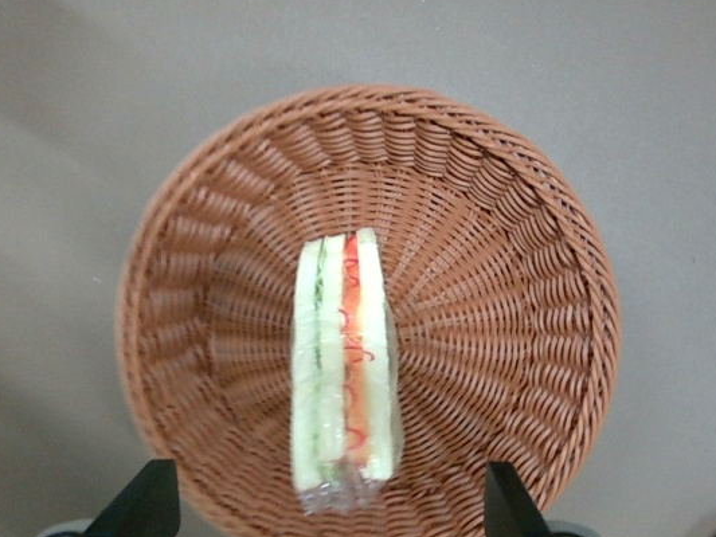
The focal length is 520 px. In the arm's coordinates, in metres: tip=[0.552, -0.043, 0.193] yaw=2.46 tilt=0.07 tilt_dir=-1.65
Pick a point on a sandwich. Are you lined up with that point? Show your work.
Sandwich: pixel (344, 372)
Spot straight below the gripper: (356, 392)
Gap right in the picture ≈ -0.006 m
Gap up in the picture ≈ 0.008 m
Picture right, in the arm's axes = (cos(yaw), sin(yaw)) = (cos(2.46), sin(2.46)) = (-0.777, 0.630)
Picture up, in the arm's axes = (-sin(yaw), cos(yaw)) = (-0.630, -0.777)
Move = gap right × picture right + gap up × picture up = -0.006 × (-0.777, 0.630) + 0.008 × (-0.630, -0.777) = (0.000, -0.010) m
New position = tip + move = (0.552, -0.043) + (0.000, -0.010) = (0.552, -0.053) m
Distance to move = √(0.000² + (-0.010)²) = 0.010 m
Lined up (within 0.02 m)? 0.010 < 0.02, so yes
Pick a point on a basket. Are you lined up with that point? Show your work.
Basket: pixel (531, 242)
Spot straight below the gripper: (356, 392)
Gap right in the picture ≈ 0.103 m
Gap up in the picture ≈ 0.070 m
Picture right, in the arm's axes = (cos(yaw), sin(yaw)) = (cos(2.46), sin(2.46)) = (-0.777, 0.630)
Picture up, in the arm's axes = (-sin(yaw), cos(yaw)) = (-0.630, -0.777)
Move = gap right × picture right + gap up × picture up = 0.103 × (-0.777, 0.630) + 0.070 × (-0.630, -0.777) = (-0.124, 0.010) m
New position = tip + move = (0.552, -0.043) + (-0.124, 0.010) = (0.428, -0.033) m
Distance to move = √((-0.124)² + 0.010²) = 0.124 m
Lined up (within 0.02 m)? 0.124 ≥ 0.02, so no
